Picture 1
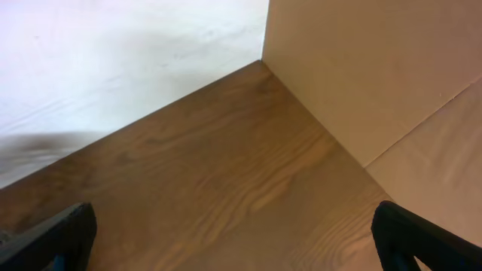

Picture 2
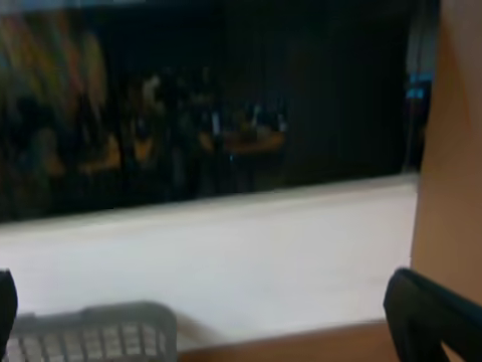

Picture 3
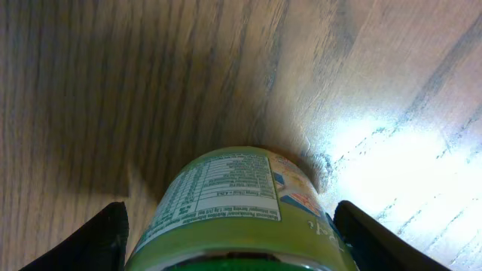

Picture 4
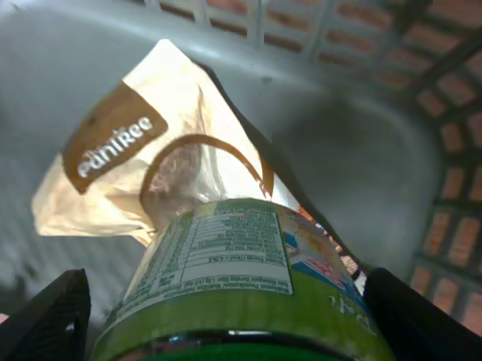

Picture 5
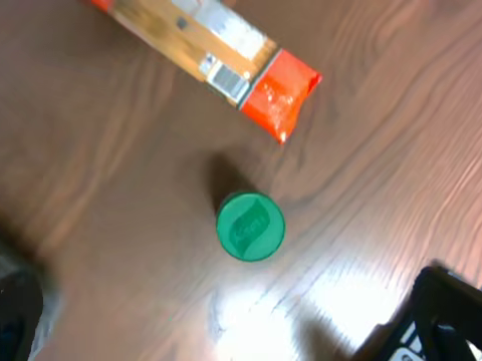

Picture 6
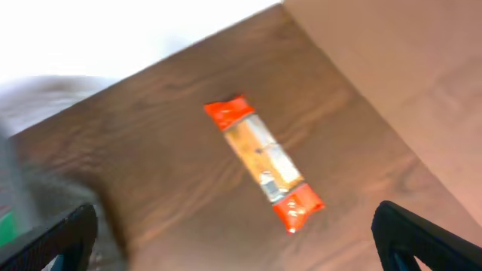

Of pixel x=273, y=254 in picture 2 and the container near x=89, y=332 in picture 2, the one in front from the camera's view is the container near x=89, y=332 in picture 2.
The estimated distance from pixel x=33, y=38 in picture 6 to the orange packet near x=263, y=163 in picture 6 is 45.5 centimetres.
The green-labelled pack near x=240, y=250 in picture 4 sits 7.6 centimetres from the camera.
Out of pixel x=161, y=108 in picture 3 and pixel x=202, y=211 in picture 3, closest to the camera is pixel x=202, y=211 in picture 3.
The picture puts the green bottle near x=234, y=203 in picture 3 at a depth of 6.9 centimetres.
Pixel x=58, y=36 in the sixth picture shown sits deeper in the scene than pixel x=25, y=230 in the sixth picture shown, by 19.5 centimetres.
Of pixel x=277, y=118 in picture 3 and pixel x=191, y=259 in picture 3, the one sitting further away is pixel x=277, y=118 in picture 3.
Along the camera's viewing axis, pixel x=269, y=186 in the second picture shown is 79.6 centimetres out.
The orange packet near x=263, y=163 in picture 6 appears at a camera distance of 50.4 centimetres.
